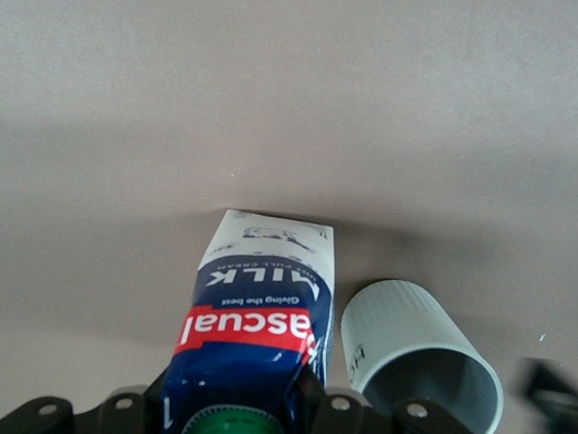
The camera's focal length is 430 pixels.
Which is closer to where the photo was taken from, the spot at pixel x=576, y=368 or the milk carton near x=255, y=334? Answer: the milk carton near x=255, y=334
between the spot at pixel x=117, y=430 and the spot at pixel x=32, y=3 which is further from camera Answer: the spot at pixel x=32, y=3
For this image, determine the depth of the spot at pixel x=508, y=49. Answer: 28.4 cm
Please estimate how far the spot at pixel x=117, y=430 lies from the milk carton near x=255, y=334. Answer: 4.9 cm
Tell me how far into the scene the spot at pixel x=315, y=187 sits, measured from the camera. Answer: 30.4 cm
